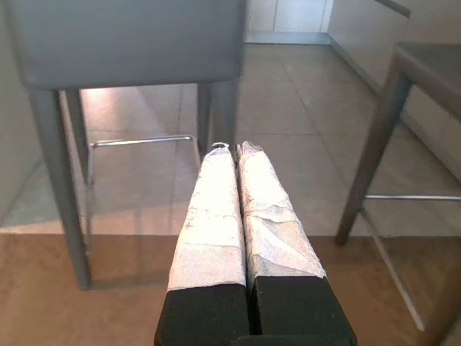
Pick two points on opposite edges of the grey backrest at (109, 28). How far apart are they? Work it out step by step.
Real size ≈ 35.3 cm
Opposite edges: (11, 28), (244, 28)
Apparent size = 244 - 11 = 233 px
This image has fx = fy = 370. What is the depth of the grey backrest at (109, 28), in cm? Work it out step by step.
Distance from the camera = focal length · real size / apparent size = 370 · 35.3 / 233 = 56.1 cm
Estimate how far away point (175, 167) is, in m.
1.326
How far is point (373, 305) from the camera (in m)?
0.888
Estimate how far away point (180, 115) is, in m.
1.639
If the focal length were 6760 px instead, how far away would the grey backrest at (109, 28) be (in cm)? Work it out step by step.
Distance from the camera = focal length · real size / apparent size = 6760 · 35.3 / 233 = 1024.2 cm
